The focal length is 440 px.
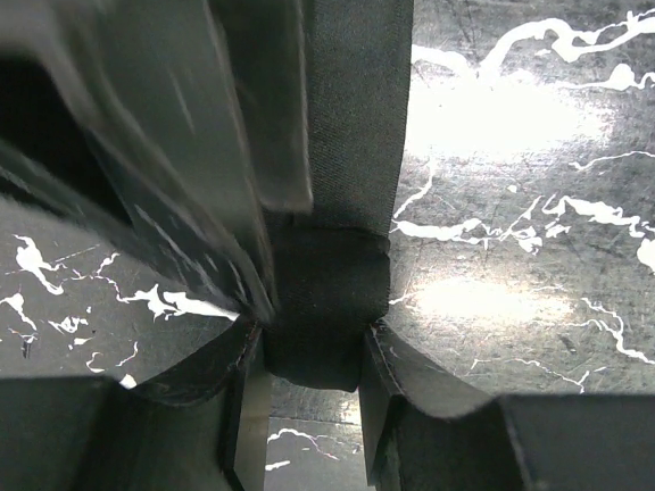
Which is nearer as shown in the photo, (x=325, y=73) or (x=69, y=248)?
(x=325, y=73)

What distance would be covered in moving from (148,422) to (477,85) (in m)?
0.13

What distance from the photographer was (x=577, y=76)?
13.1 cm

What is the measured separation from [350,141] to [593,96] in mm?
74

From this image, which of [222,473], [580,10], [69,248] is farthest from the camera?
[69,248]

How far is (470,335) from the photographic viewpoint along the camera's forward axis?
15.4 cm

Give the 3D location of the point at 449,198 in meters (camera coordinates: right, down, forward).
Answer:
(0.039, -0.015, 0.142)

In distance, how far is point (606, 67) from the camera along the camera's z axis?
0.13m

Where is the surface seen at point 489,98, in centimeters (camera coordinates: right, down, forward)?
(4.9, -4.4, 13.4)

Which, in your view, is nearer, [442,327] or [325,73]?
[325,73]

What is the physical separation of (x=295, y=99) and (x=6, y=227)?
11.9cm

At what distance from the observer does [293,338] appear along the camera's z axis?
0.444ft

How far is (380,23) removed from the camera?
0.13 meters

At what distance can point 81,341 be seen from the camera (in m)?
0.16

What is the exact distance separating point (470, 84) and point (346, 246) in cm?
6.1

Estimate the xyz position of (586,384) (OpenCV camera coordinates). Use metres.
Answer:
(0.093, 0.050, 0.157)

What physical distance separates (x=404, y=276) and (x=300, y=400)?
61mm

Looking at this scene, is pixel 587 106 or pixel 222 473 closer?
pixel 222 473

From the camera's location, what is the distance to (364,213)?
141mm

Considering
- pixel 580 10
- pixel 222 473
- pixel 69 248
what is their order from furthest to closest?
pixel 69 248, pixel 580 10, pixel 222 473

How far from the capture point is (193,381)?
0.08m

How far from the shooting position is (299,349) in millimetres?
137

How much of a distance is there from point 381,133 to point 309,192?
0.109 feet
